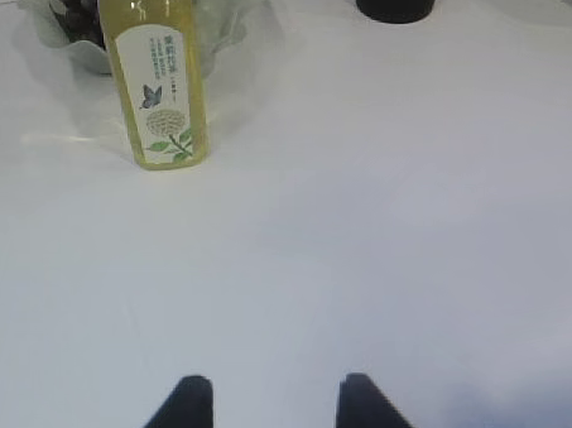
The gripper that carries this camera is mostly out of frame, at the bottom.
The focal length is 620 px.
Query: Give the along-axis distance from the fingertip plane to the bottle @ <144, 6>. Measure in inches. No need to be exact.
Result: ~13 inches
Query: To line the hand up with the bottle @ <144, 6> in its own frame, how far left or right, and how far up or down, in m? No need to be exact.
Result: 0.08 meters to the left, 0.08 meters up
